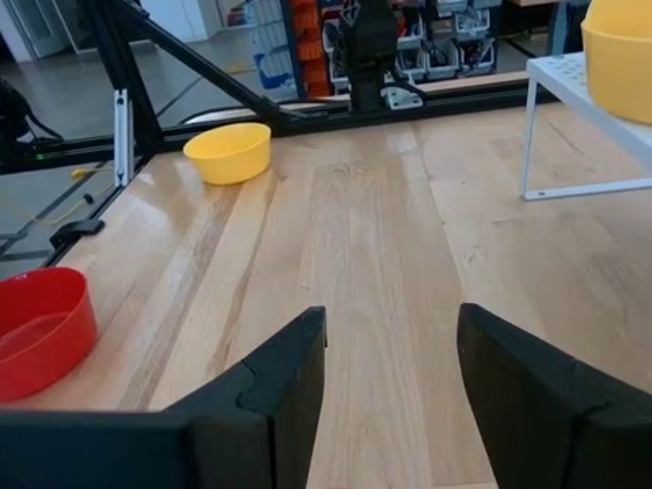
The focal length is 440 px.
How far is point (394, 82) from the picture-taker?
0.714 m

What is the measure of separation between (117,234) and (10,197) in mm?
2835

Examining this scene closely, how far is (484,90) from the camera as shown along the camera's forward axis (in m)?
0.703

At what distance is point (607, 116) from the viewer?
0.855 feet

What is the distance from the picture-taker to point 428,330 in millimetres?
326

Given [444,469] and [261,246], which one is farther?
[261,246]

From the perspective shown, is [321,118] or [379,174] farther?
[321,118]

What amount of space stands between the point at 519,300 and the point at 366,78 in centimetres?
45.6

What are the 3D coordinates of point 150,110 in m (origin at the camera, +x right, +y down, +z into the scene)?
(-0.278, -0.212, 0.712)

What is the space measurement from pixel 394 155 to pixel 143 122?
1.330 ft

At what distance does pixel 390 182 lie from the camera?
53.1cm

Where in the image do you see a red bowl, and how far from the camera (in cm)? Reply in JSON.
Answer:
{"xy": [3, 333], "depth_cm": 39.0}

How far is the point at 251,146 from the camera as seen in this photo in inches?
22.68

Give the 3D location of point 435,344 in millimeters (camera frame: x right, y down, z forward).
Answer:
(79, 72, 313)

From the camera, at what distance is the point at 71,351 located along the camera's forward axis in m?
0.346

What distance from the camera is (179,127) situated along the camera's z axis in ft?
2.495

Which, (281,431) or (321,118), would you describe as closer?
(281,431)

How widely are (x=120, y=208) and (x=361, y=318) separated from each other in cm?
40.3
